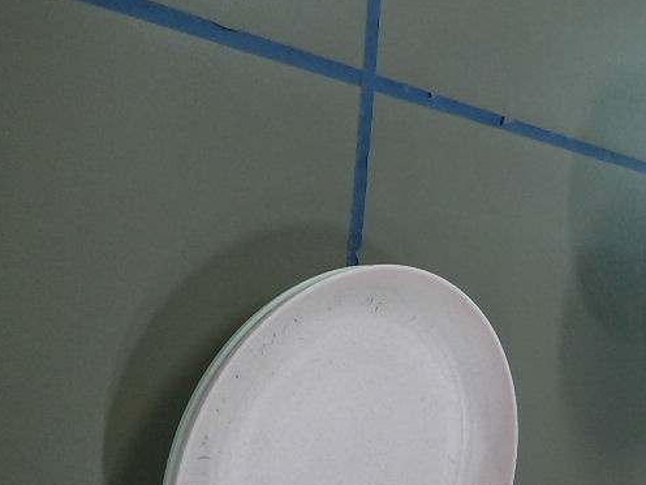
Query: Which has more distance from the camera: the point at (111, 398) or the point at (335, 426)? Format: JSON
Result: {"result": "point at (335, 426)"}
Query: how far away is the point at (400, 394) from the camera in this shot
Give it in cm. Format: JSON
Result: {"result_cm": 35.6}
Query: How far would I have to move to get from the point at (400, 394) to the point at (248, 440) in a straight line? Give it in cm. Format: JSON
Result: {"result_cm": 10.1}
Query: Compute the depth difference, the point at (413, 172) minus the point at (129, 471). Give it in cm. Format: JSON
Result: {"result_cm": 10.2}
Query: what depth is the point at (248, 440) at
Give it in cm. Format: JSON
Result: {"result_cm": 29.8}
Query: In three-dimensional space, how far apart are the point at (255, 42) and the point at (129, 471)? Give it in cm. Format: JSON
Result: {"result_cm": 22.0}
